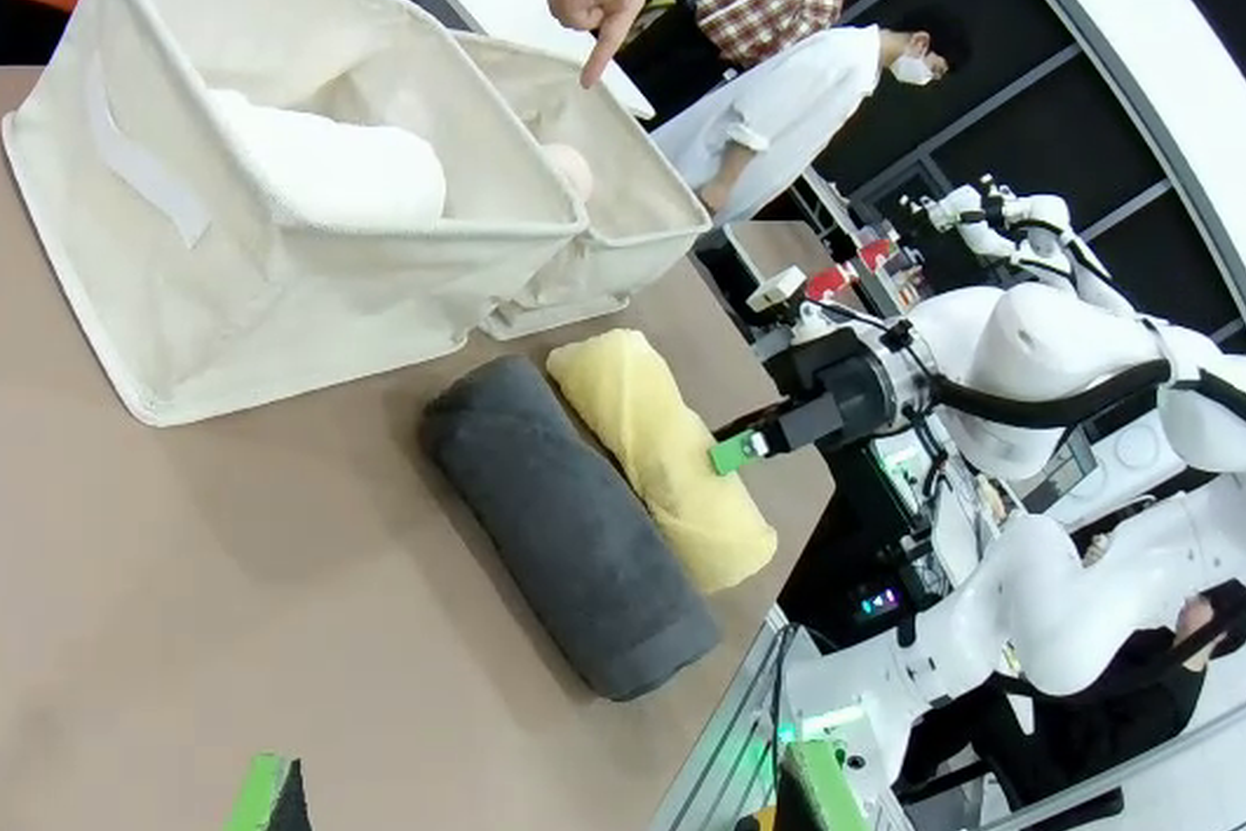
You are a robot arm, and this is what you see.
Between the dark grey towel seen at (592, 566) and the yellow towel seen at (613, 379), the one more in the foreground is the dark grey towel.
In real life, the dark grey towel seen at (592, 566) is about 8.1in long.
To grasp the dark grey towel seen at (592, 566), the gripper must open about 3.3in.
